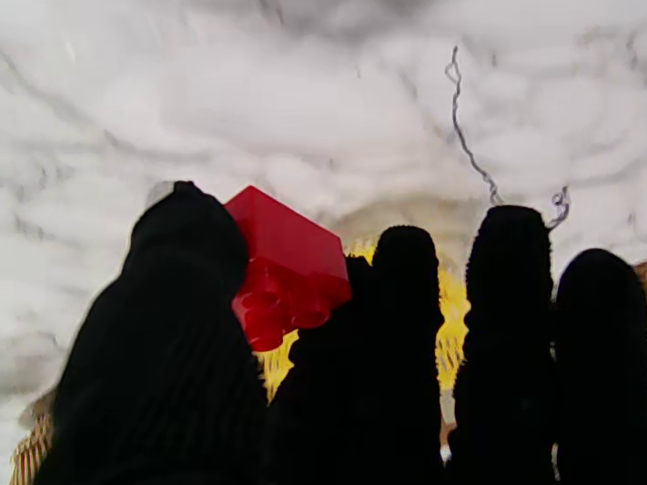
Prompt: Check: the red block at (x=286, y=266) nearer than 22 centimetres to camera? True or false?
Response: True

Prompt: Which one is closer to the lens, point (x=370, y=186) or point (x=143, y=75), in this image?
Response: Point (x=143, y=75)

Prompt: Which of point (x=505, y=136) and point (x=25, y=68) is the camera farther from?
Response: Point (x=505, y=136)

